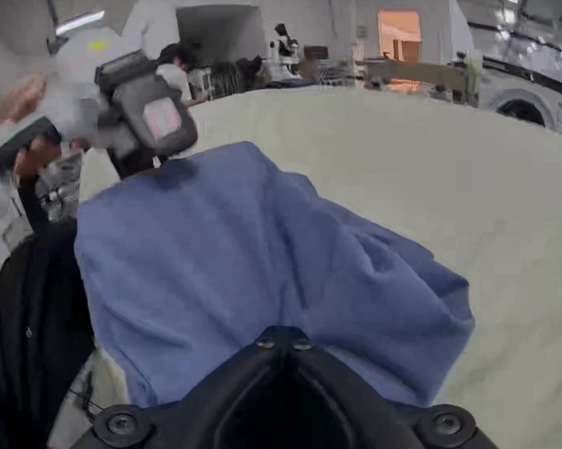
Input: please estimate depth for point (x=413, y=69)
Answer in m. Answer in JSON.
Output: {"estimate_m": 1.13}
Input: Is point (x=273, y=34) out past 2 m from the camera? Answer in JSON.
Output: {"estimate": true}
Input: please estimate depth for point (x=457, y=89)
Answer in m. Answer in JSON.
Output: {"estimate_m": 1.12}
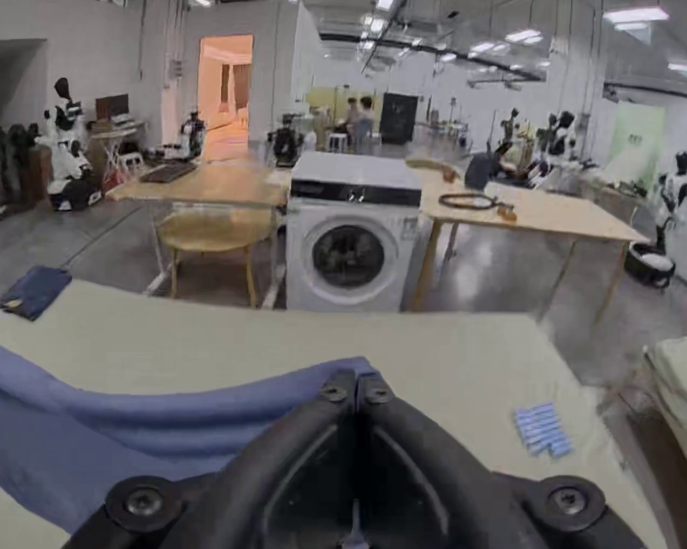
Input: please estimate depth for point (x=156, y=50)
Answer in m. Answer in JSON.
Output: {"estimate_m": 3.88}
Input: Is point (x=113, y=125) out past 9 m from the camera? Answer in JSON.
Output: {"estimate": false}
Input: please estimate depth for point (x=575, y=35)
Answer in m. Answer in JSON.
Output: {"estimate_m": 3.51}
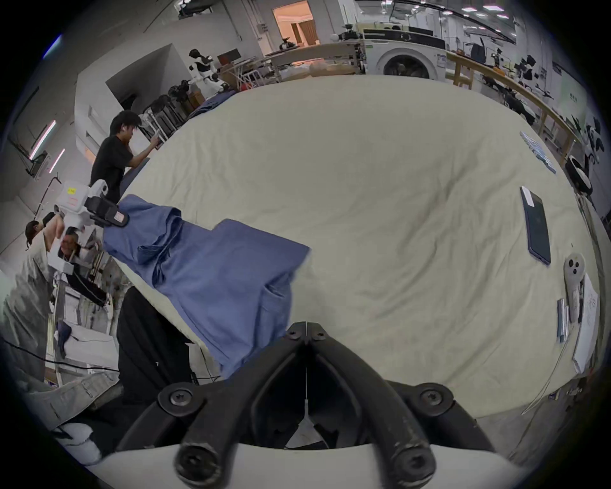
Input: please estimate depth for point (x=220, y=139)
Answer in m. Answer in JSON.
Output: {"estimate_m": 0.49}
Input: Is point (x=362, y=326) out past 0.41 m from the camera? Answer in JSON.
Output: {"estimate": false}
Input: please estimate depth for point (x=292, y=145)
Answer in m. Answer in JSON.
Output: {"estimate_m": 0.37}
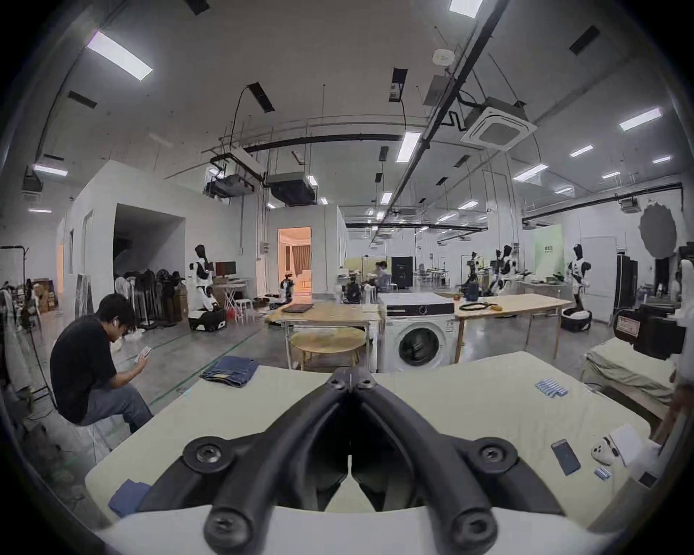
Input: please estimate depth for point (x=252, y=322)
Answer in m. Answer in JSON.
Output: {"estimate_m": 3.89}
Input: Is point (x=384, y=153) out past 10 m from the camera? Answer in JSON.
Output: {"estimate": false}
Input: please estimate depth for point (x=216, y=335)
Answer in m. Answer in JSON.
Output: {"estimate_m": 2.94}
